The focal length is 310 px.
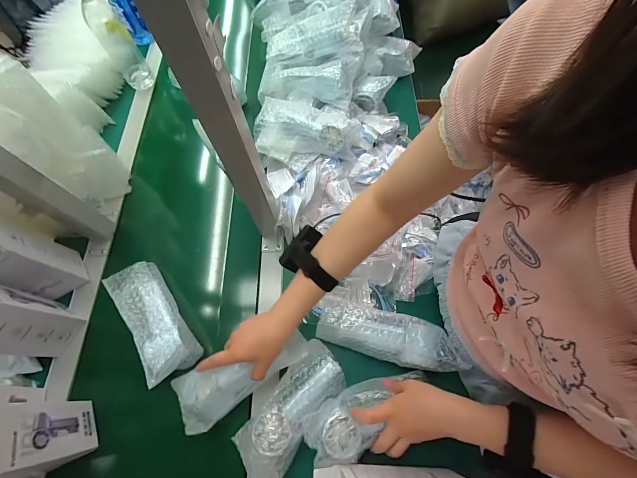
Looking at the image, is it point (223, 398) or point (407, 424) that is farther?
point (223, 398)

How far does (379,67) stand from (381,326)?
54.3 cm

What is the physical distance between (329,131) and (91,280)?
1.731 feet

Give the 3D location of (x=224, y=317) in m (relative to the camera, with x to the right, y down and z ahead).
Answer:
(-0.348, 0.290, 1.151)

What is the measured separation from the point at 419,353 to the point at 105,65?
2.925 ft

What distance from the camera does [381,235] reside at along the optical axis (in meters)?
0.402

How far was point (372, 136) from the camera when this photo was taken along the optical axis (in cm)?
64.3

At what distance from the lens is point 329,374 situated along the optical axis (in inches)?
17.94

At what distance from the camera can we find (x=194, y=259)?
43.48 inches

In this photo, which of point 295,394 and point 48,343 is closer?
point 295,394

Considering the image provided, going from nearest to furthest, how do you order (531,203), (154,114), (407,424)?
(531,203) → (407,424) → (154,114)

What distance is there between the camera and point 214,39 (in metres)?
0.275

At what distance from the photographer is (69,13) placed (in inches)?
33.23

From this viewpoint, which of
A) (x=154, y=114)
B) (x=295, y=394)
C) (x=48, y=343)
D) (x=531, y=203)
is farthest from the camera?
(x=154, y=114)

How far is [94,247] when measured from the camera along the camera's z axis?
611 mm

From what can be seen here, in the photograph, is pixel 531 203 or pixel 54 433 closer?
pixel 531 203

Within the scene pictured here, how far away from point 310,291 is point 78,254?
490mm

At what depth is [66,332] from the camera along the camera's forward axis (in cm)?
52.3

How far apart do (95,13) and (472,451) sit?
1023 mm

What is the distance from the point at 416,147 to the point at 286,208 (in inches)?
11.32

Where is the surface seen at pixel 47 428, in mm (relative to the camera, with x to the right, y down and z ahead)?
(-353, 247, 406)

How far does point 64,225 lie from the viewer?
54.9cm

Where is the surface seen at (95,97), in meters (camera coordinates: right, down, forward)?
(-0.516, -0.328, 0.722)
